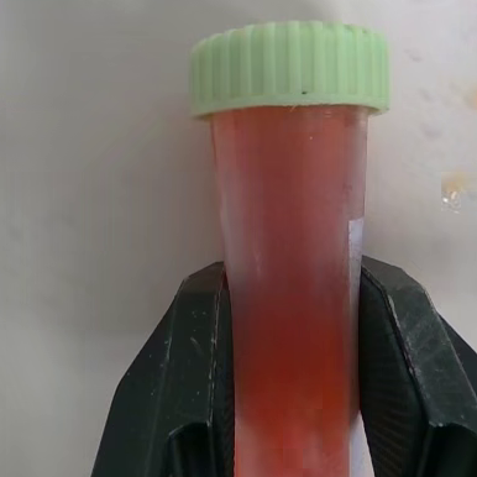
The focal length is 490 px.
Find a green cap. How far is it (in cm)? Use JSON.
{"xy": [291, 63], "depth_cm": 6.9}
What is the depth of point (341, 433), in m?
0.083
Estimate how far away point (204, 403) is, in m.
0.061
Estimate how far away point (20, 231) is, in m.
0.106
